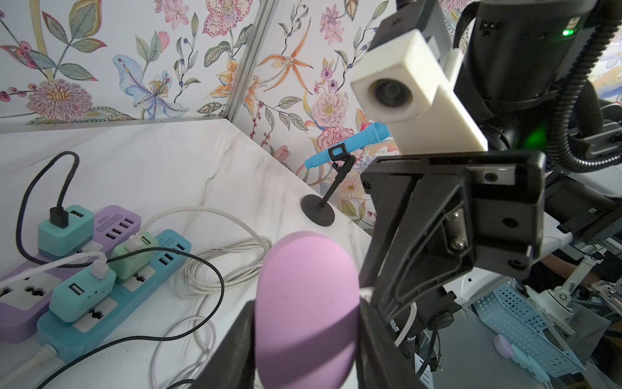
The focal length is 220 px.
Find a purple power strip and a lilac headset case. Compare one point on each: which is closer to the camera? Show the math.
Purple power strip: pixel (117, 223), depth ≈ 30.6 cm
Lilac headset case: pixel (307, 288), depth ≈ 7.0 cm
Compare the depths: 7.0 < 30.6
Answer: lilac headset case
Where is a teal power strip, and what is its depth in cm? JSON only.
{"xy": [74, 339], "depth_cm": 20.9}
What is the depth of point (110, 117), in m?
0.51
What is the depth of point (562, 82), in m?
0.13
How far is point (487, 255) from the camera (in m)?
0.13
